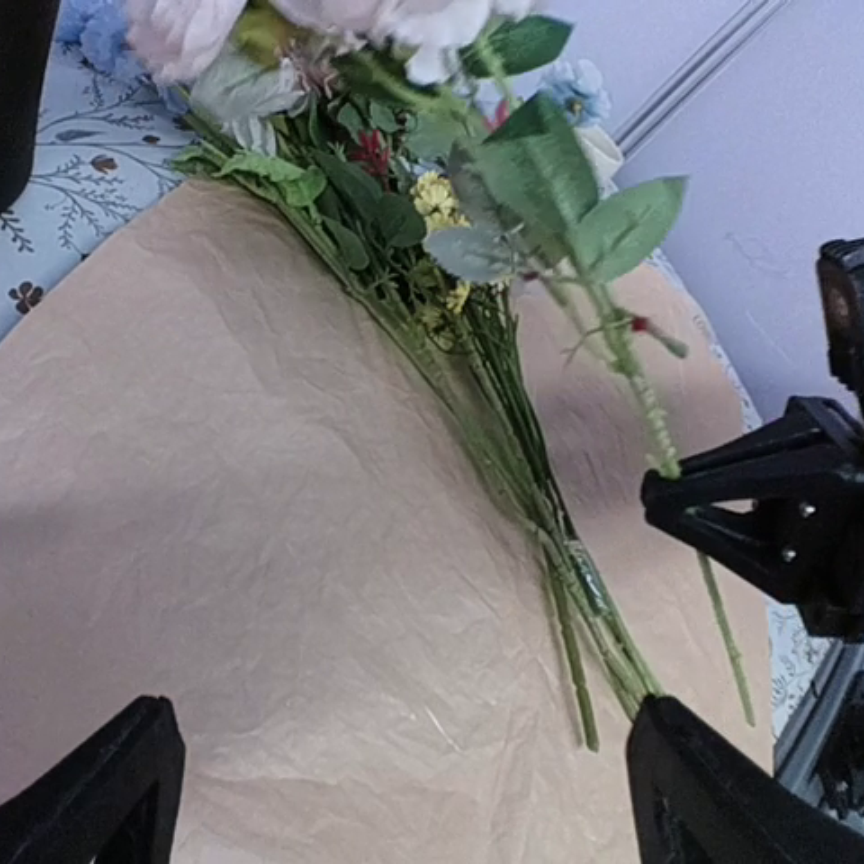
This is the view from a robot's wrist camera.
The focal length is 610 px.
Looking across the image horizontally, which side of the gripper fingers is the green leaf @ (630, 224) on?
Right.
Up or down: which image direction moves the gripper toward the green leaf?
Up.
